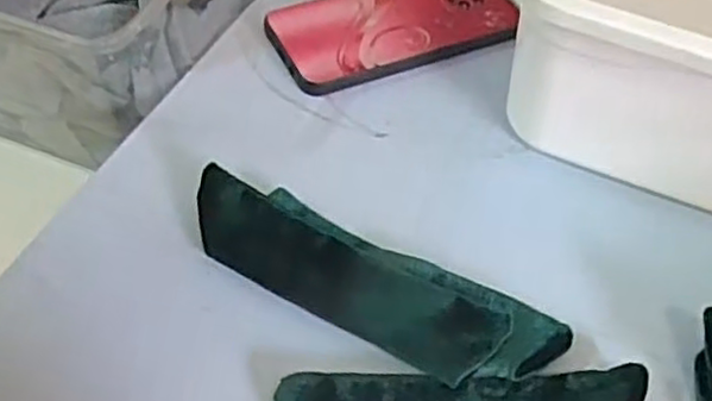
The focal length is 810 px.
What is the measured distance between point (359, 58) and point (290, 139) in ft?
0.247

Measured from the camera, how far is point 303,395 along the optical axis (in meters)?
0.374

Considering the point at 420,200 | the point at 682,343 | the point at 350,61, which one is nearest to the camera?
the point at 682,343

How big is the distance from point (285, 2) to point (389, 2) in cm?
6.9

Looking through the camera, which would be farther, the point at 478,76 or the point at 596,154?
the point at 478,76

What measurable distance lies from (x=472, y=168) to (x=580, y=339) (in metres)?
0.119

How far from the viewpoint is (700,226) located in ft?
1.467

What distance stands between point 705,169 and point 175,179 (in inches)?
11.33

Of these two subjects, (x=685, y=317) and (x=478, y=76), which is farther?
(x=478, y=76)

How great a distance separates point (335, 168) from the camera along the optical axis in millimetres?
467

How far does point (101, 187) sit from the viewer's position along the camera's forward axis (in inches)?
17.58

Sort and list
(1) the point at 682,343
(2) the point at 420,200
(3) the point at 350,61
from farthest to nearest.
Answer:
(3) the point at 350,61
(2) the point at 420,200
(1) the point at 682,343

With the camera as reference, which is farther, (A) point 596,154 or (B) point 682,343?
(A) point 596,154

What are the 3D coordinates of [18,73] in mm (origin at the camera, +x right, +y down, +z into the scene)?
(-205, -77, 504)

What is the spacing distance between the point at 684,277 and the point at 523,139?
0.394 ft

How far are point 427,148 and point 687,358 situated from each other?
185 millimetres

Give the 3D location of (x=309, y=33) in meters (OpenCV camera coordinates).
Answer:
(-0.029, -0.106, 0.522)

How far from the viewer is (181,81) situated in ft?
1.674

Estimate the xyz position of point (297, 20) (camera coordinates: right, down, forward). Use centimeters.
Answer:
(-3.7, -11.6, 53.1)

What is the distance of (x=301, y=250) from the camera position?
0.415 meters

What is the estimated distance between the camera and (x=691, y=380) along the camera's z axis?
1.291 feet

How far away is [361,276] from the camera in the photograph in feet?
1.329

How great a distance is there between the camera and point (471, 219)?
1.474ft
